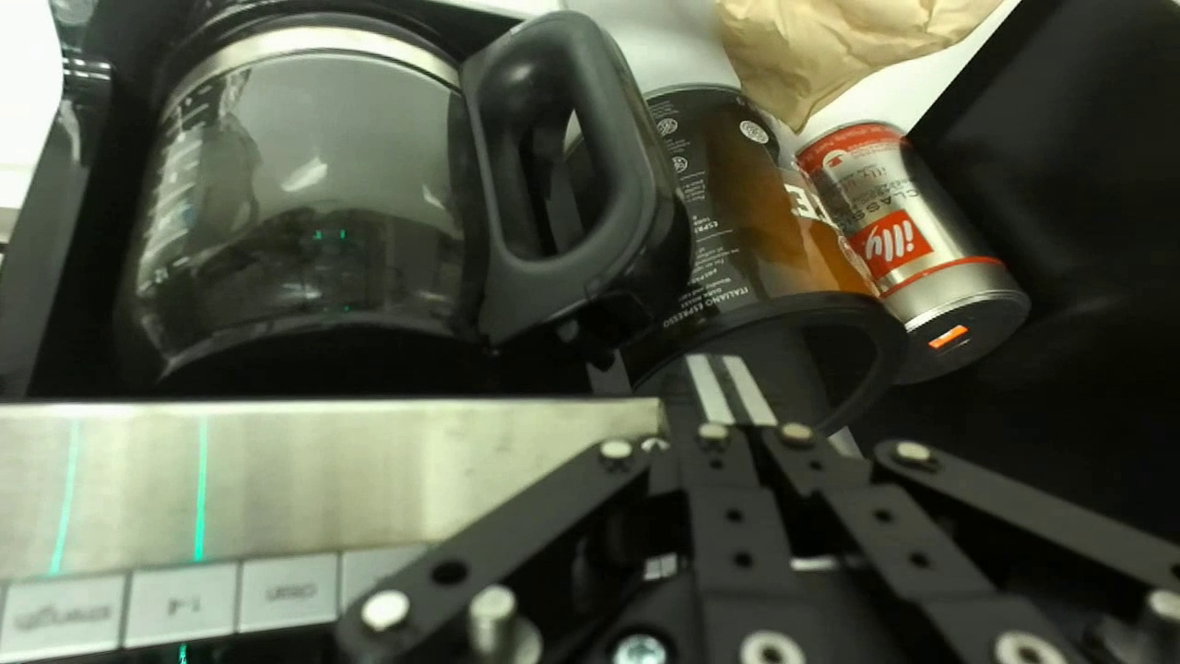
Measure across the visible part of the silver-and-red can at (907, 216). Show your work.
Physical size ≈ 15.4 cm
Endpoints: (865, 123), (973, 361)
Size in pixels = √((973 − 865)² + (361 − 123)²) = 261 px
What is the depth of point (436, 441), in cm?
14.3
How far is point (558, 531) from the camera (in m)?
0.099
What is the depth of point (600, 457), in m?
0.118
